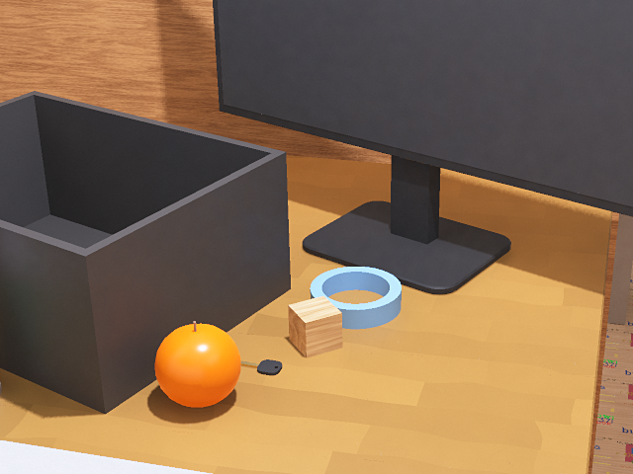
**I'm wondering how far the monitor at column 455, row 109 is from the spot at pixel column 398, row 285. [meters]**
0.21

**The spot at pixel column 239, row 415 and the monitor at column 455, row 109: which of them is farther from the lens?**
monitor at column 455, row 109

**I want to know how far the cube at column 315, row 326 is from the camera. [meters]**
1.14

**In this picture, how far from the camera is the spot at pixel column 113, row 104? [meters]**
1.76

**What's the depth to the spot at pixel column 362, row 31? [meters]**
1.30

**Depth-wise, how much farther is the spot at pixel column 398, row 285 than the spot at pixel column 197, row 367? [meters]**
0.21

**What is the depth value of the spot at pixel column 177, row 186? [meters]**
1.32

